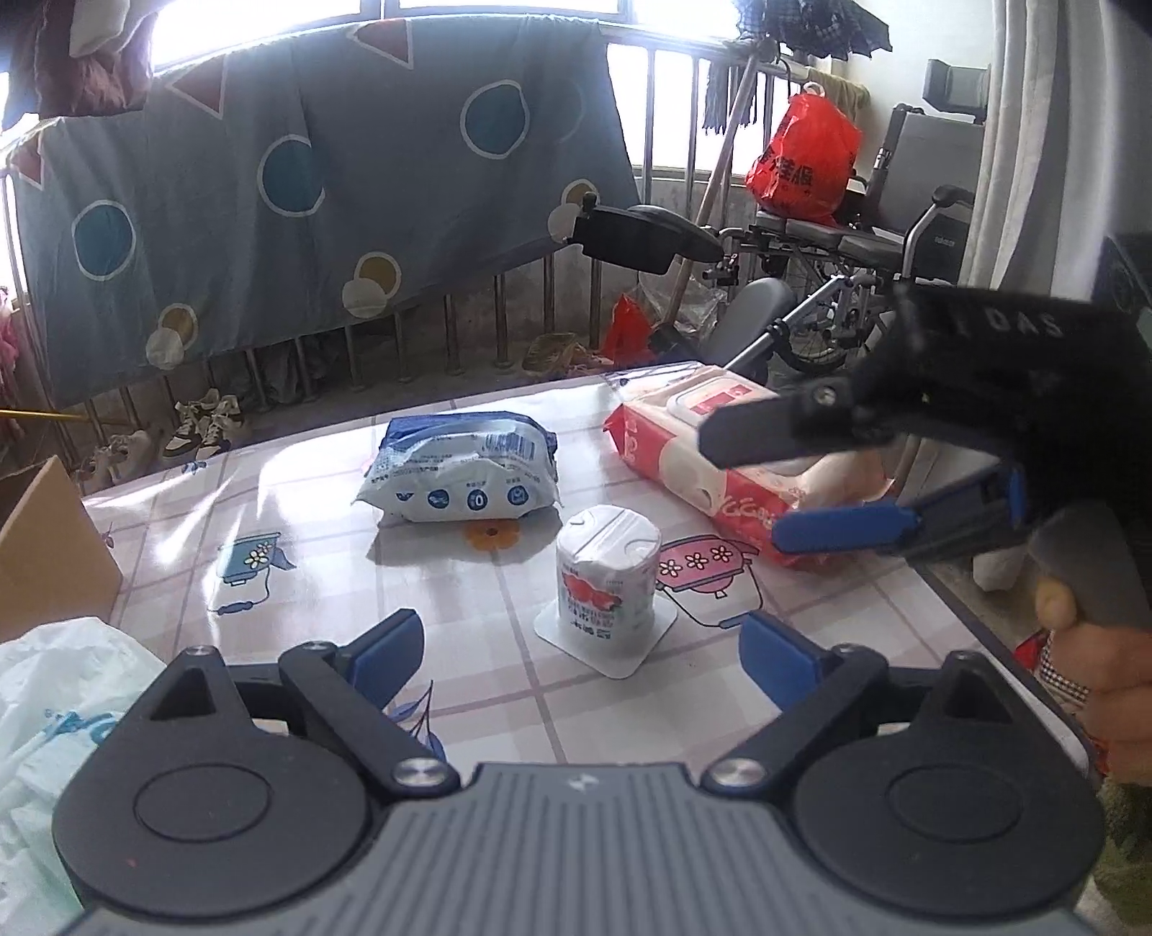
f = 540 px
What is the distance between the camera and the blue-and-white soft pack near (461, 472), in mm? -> 327 mm.
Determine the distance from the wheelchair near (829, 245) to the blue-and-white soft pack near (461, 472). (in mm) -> 966 mm.
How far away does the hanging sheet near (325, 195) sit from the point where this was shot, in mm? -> 1032 mm.
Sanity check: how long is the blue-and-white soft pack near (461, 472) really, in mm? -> 125 mm.
